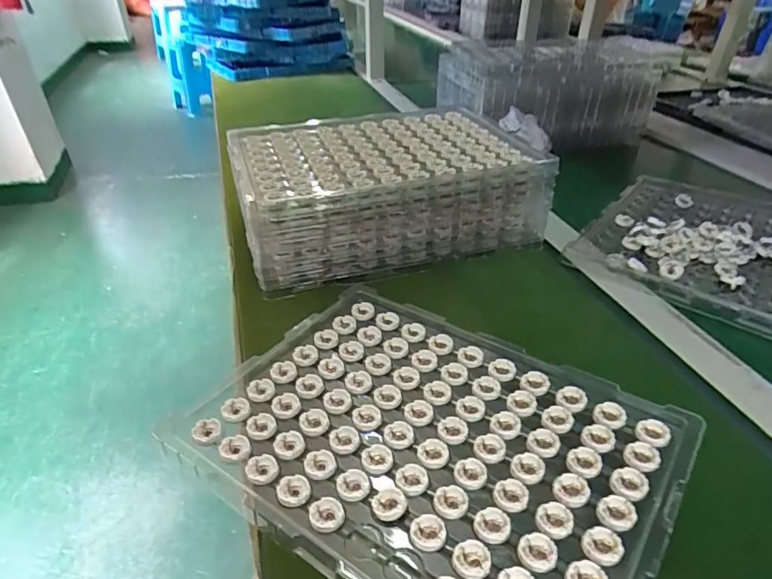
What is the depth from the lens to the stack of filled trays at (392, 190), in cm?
63.4
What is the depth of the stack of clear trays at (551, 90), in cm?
98.9
